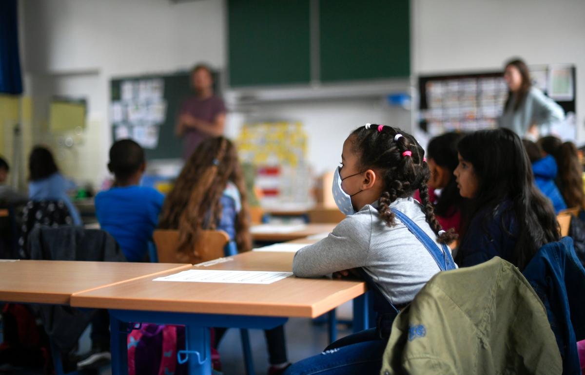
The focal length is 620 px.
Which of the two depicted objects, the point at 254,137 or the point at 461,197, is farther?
the point at 254,137

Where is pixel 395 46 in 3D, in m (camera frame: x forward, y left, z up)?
(5.89, -0.97, 1.33)

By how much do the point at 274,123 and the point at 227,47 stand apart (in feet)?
3.06

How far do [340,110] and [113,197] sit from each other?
12.6 feet

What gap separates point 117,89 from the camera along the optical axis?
23.3ft

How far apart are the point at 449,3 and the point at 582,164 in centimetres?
225

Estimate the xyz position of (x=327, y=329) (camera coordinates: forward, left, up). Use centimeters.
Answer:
(365, -21, -84)

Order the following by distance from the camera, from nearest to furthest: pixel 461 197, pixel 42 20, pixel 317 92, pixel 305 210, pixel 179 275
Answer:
pixel 179 275 → pixel 461 197 → pixel 305 210 → pixel 317 92 → pixel 42 20

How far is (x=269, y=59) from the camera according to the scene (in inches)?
248

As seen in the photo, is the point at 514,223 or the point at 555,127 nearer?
the point at 514,223

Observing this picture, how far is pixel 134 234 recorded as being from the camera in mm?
2734

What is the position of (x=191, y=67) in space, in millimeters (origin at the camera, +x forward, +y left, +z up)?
(6789, 1101, 1308)

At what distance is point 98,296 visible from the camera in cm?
130

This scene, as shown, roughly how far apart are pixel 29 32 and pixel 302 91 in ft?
12.0

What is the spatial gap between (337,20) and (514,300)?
203 inches

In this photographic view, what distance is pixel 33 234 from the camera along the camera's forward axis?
220 centimetres

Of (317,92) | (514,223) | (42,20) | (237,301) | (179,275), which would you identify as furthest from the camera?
(42,20)

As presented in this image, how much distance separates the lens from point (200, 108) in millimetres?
6012

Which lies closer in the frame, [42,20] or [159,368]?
[159,368]

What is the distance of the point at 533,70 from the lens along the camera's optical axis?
5.63 meters

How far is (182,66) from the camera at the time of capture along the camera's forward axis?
6.86 meters

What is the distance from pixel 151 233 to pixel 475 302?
186 cm

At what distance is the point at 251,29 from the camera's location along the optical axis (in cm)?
636
